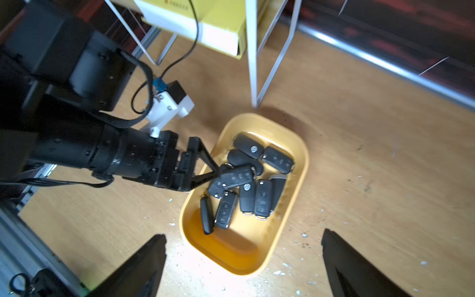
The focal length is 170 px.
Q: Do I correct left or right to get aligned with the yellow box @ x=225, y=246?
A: left
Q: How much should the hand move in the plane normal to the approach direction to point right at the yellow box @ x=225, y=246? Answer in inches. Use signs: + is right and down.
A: -1.2, 8.5
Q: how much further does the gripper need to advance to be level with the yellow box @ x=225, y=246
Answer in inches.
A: 5.7
